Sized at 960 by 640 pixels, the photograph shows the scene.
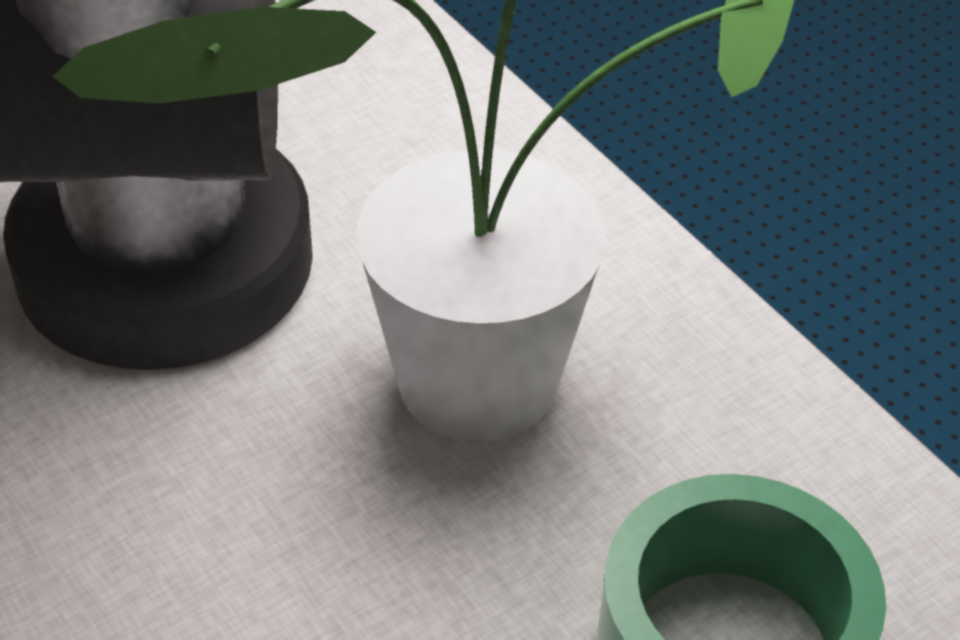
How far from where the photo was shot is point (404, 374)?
2.286ft

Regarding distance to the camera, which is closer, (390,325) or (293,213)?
(390,325)

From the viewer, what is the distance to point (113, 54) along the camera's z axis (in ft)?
1.554

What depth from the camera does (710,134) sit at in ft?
6.439

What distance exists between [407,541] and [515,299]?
0.109m

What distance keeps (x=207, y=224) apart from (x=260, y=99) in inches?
3.24

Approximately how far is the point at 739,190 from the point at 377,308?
127.1cm

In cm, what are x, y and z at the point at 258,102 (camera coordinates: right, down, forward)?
(-8.5, -8.3, 65.5)

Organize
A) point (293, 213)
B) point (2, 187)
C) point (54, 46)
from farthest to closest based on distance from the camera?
1. point (2, 187)
2. point (293, 213)
3. point (54, 46)

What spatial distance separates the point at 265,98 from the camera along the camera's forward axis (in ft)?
2.245

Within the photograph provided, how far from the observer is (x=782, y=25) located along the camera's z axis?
0.645 meters

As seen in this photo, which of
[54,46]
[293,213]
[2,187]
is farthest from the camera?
[2,187]

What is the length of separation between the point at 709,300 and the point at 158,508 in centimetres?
26.1

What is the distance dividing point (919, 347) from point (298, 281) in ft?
3.667

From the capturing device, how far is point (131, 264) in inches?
28.65

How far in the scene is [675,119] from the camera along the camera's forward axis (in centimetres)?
198.0

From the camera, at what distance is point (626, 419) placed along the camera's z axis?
2.374 feet

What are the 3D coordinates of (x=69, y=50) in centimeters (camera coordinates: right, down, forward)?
(-15.3, -10.1, 64.0)

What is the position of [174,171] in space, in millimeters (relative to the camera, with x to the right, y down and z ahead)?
(-121, -59, 679)

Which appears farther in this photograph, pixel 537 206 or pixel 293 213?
pixel 293 213

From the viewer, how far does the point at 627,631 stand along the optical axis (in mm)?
596

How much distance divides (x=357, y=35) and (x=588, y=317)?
1.074 feet
